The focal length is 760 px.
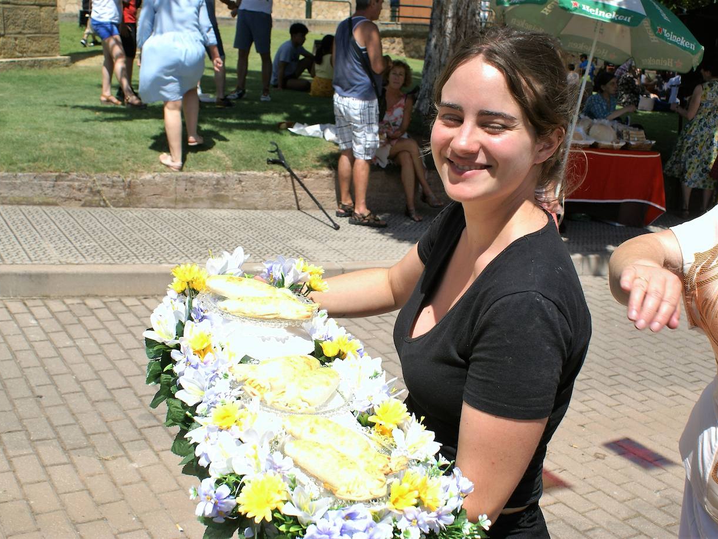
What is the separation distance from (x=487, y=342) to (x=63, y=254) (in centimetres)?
562

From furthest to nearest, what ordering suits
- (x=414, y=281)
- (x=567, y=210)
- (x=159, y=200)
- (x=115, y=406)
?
(x=567, y=210)
(x=159, y=200)
(x=115, y=406)
(x=414, y=281)

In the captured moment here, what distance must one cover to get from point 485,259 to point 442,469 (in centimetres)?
52

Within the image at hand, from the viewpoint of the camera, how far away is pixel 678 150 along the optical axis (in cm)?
1159

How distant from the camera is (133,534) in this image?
352 cm

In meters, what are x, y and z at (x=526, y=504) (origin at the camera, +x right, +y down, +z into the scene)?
(0.42, 0.59, 1.93)

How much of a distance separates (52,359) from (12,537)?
6.06ft

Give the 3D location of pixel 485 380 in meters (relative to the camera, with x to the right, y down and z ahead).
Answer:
(0.27, 0.24, 1.63)

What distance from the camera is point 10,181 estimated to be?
7726 millimetres

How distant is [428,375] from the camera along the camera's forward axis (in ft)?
6.07

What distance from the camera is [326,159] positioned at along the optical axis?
957cm

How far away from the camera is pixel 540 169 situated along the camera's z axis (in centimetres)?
197

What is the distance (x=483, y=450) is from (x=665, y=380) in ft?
15.9

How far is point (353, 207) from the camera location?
921 cm

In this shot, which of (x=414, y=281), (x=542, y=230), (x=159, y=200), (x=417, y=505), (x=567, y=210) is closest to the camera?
(x=417, y=505)

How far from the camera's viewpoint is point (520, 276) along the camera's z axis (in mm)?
1696

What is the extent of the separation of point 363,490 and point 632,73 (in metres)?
13.5

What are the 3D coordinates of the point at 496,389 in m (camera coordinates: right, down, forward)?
(0.29, 0.25, 1.61)

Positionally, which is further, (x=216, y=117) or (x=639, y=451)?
(x=216, y=117)

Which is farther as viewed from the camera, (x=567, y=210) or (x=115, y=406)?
(x=567, y=210)

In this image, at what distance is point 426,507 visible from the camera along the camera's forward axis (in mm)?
1504

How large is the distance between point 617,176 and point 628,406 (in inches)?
204
